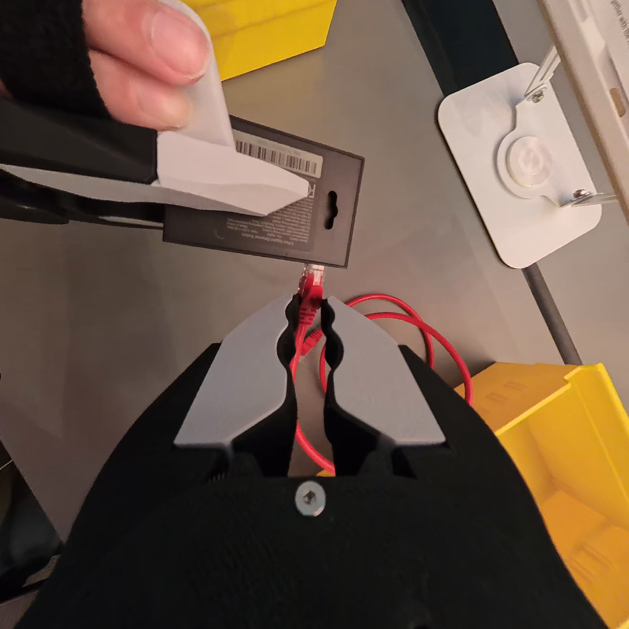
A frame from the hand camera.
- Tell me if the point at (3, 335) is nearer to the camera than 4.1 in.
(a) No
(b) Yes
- (a) No
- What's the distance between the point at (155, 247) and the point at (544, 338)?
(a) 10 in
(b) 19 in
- (b) 19 in
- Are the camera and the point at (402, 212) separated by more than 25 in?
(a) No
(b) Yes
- (a) No
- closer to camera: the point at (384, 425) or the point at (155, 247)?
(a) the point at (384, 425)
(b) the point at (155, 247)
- (a) the point at (384, 425)
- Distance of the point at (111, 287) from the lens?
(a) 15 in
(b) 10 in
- (b) 10 in
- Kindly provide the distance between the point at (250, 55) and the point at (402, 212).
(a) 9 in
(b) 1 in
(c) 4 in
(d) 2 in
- (a) 9 in
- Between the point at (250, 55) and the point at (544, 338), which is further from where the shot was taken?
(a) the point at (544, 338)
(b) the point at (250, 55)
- (a) the point at (544, 338)
